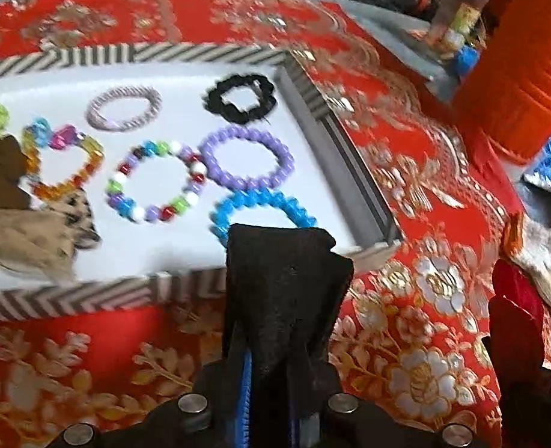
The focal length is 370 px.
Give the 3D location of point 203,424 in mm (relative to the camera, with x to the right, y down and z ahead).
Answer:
(-16, 45, 73)

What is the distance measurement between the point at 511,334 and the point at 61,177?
0.273 meters

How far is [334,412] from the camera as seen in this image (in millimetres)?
73

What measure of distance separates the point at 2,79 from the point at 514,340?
40.7 centimetres

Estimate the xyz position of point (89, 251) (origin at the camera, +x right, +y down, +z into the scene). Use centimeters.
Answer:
(-10.8, 1.5, 19.5)

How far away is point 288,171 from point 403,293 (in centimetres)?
11.9

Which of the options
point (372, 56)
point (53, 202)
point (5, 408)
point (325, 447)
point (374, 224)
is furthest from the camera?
point (372, 56)

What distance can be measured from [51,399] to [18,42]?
397 mm

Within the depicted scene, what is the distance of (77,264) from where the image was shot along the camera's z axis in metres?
0.188

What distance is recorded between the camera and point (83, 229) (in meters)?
0.197

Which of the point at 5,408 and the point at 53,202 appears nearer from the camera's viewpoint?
the point at 5,408

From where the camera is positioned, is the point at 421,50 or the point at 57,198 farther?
the point at 421,50

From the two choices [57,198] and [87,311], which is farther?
[57,198]

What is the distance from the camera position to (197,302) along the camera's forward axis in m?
0.199

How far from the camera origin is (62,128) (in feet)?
0.794

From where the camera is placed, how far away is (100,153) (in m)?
0.237

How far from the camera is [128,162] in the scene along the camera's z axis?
0.237 metres

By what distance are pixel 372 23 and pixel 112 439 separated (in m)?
0.715

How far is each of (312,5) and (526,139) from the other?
0.415 metres

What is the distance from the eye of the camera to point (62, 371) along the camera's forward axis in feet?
0.504

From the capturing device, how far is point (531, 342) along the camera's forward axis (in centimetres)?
12.7

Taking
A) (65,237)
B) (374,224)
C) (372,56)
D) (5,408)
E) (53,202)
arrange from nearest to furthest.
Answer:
(5,408) → (65,237) → (53,202) → (374,224) → (372,56)

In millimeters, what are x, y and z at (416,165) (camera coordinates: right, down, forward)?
(134, -57, 333)
